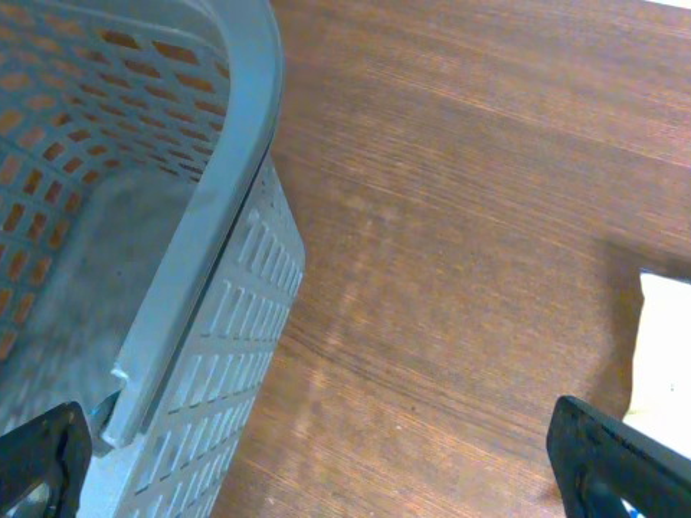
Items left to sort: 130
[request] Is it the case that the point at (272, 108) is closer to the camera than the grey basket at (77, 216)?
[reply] Yes
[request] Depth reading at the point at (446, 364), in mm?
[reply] 398
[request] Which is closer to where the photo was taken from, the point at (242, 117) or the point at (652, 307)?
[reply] point at (242, 117)
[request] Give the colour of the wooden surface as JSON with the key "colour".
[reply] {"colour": "brown"}
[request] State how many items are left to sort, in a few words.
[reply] 130 items
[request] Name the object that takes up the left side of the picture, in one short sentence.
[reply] It is a plastic basket with slotted sides.
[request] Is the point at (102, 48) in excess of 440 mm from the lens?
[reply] No
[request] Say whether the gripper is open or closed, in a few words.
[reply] The gripper is open.
